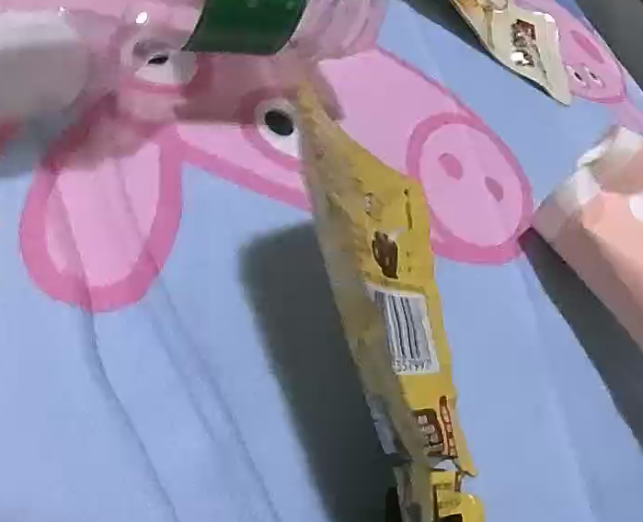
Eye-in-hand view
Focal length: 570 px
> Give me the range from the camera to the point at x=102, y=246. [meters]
0.122 m.
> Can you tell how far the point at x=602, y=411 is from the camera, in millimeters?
Estimated at 173 mm.
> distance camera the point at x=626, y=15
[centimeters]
Close to 63.5 cm.
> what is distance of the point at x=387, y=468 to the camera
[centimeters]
12.6 cm or so.
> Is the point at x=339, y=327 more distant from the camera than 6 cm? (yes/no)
yes
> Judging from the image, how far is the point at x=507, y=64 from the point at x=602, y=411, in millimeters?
Straight line: 186 mm.
